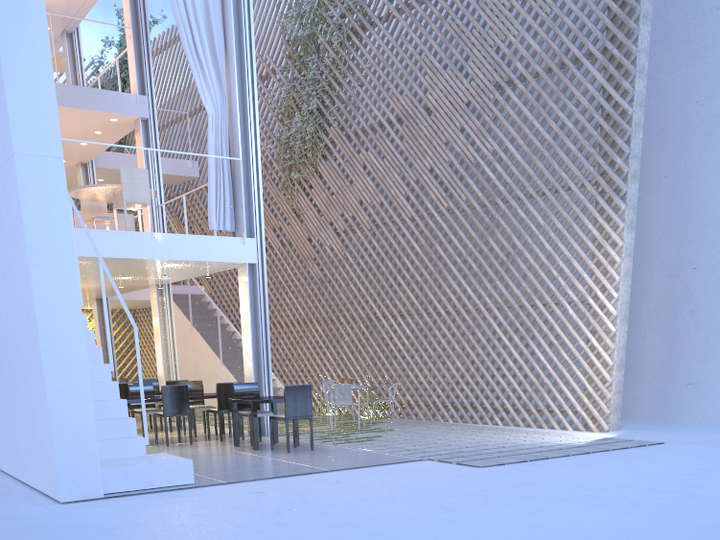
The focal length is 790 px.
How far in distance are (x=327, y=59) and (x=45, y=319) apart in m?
5.34

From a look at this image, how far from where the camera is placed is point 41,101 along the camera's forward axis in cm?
359

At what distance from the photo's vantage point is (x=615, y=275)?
5.87 metres

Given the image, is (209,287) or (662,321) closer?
(662,321)

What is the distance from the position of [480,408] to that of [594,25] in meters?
2.63

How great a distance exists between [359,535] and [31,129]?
6.88 ft

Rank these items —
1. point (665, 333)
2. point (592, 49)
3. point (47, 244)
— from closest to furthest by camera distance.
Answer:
point (47, 244)
point (592, 49)
point (665, 333)

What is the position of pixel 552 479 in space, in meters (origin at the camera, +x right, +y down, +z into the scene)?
(0.94, 0.94, 3.77)

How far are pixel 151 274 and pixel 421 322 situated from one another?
2285 millimetres

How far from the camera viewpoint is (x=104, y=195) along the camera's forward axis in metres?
6.29

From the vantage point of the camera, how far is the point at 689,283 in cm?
654

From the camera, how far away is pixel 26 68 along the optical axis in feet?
11.7

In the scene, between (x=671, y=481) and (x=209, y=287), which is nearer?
(x=671, y=481)

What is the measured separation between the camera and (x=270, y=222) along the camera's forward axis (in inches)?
357

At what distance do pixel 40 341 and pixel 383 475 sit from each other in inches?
67.7

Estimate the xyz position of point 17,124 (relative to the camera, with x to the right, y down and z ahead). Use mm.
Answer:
(-1333, -521, 3525)

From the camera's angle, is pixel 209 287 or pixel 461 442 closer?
pixel 461 442

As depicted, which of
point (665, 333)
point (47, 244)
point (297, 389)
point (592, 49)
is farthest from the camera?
point (665, 333)

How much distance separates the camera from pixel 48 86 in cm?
361

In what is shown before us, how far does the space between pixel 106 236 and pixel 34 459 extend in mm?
2121

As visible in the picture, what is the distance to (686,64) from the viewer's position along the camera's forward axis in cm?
684

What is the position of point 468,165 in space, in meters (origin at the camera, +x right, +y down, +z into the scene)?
(0.84, -0.74, 6.99)

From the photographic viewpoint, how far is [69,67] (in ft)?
30.8
